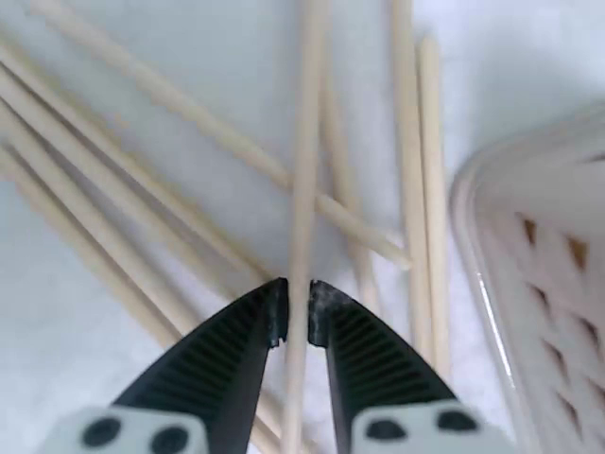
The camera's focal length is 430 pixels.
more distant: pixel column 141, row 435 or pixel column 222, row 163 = Pixel column 222, row 163.
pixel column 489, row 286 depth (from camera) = 137 mm.
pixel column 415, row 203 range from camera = 127 mm.
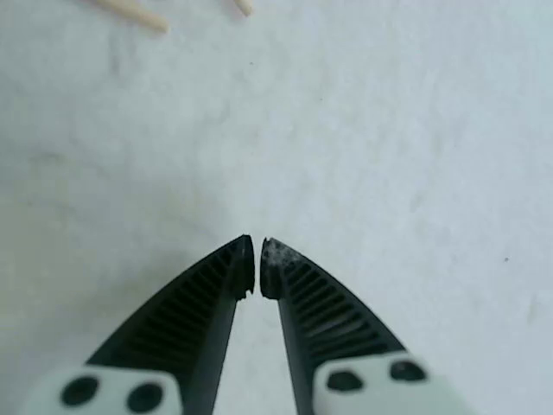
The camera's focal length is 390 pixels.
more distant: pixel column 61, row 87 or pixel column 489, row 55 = Pixel column 489, row 55.
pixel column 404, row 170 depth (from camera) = 213 mm.
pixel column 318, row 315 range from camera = 99 mm.
